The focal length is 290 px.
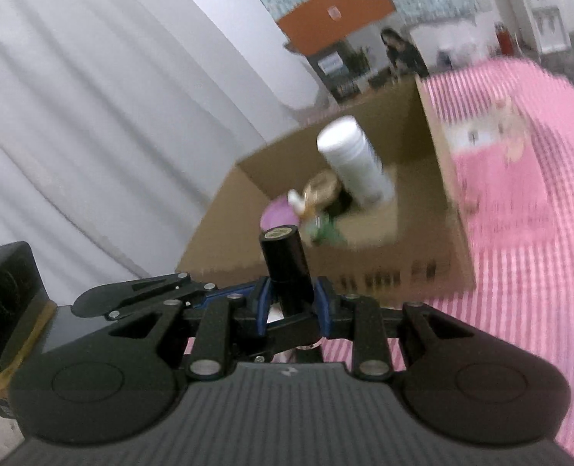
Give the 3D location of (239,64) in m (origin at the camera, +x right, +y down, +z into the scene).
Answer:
(-0.266, -0.930, 1.379)

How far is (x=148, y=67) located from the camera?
1220 mm

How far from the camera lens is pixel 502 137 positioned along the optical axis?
0.293 metres

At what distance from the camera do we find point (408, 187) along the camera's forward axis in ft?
1.148

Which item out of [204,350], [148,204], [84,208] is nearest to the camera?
[204,350]

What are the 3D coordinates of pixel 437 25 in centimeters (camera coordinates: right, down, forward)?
(94.2, -129.0, 125.2)

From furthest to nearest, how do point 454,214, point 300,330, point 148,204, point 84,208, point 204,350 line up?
point 148,204, point 84,208, point 454,214, point 300,330, point 204,350

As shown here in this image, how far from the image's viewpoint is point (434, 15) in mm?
1206

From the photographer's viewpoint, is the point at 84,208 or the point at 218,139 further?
the point at 218,139

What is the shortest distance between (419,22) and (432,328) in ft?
6.460

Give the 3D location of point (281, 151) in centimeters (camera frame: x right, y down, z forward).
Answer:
(-0.9, -12.2, 42.1)

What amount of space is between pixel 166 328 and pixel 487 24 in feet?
6.878

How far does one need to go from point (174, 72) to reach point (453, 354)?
1.709m

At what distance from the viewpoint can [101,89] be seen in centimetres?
104.6

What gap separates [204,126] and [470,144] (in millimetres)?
1452

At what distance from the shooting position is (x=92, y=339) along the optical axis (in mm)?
58

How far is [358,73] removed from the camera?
1.091m

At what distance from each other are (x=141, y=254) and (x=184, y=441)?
1350mm

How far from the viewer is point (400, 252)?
182 millimetres

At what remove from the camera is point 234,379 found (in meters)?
0.055

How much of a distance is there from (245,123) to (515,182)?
1637 mm

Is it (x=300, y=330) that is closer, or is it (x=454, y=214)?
(x=300, y=330)

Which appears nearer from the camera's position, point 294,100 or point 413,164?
point 413,164
